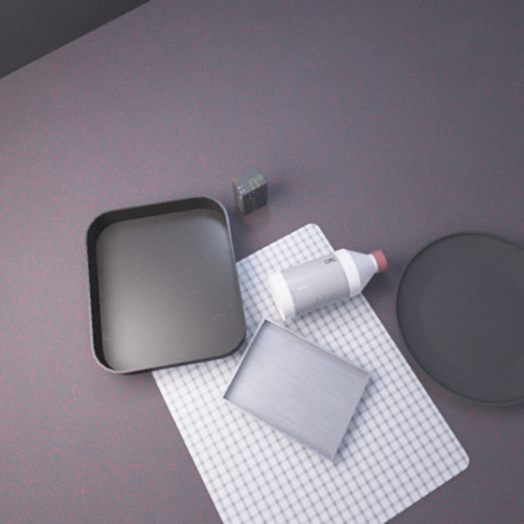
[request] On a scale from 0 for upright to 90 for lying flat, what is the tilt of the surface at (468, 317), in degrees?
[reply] 90
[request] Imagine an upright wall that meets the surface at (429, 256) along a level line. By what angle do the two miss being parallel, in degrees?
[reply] 69
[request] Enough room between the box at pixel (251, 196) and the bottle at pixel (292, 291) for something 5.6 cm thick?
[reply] Yes
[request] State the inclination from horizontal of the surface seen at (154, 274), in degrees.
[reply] 0
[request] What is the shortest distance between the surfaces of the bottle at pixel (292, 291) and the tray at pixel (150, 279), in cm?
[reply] 4.0
